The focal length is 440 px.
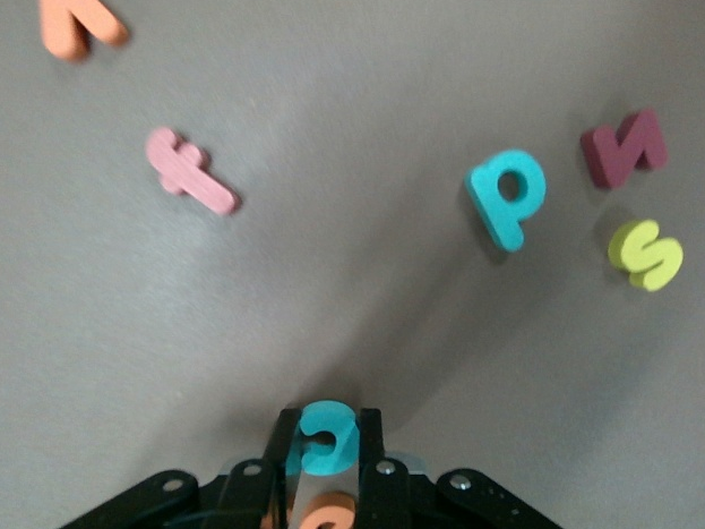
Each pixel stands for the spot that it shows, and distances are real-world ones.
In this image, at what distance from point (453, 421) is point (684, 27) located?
16.4 cm

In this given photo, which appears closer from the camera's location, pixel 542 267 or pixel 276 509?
pixel 276 509

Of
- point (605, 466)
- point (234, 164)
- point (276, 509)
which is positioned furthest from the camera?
point (605, 466)

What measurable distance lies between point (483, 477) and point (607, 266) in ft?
0.31

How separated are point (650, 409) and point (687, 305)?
0.141 ft

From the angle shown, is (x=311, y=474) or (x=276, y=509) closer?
(x=276, y=509)

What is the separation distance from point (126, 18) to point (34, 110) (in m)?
0.04

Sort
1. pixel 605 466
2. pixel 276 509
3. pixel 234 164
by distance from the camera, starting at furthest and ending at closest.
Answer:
pixel 605 466, pixel 234 164, pixel 276 509

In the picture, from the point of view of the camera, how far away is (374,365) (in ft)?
0.52

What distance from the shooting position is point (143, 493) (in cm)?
10.6

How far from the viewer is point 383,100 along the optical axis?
150 millimetres

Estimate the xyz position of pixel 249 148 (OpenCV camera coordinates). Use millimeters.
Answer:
(-35, -39, 148)

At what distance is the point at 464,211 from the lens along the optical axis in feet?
0.51

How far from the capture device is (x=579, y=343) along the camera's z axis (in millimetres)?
164

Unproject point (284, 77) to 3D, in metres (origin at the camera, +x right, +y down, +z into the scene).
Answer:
(-0.023, -0.062, 0.147)

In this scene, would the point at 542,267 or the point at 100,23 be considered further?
the point at 542,267

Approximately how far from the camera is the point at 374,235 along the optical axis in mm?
154

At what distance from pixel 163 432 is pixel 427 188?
5.02 inches

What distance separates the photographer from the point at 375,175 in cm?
15.2

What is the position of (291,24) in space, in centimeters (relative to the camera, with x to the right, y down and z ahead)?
(-2.0, -8.0, 14.5)

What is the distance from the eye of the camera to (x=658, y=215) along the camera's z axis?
0.16 m

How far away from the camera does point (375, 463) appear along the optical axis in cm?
12.0

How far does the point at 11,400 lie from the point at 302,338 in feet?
0.34
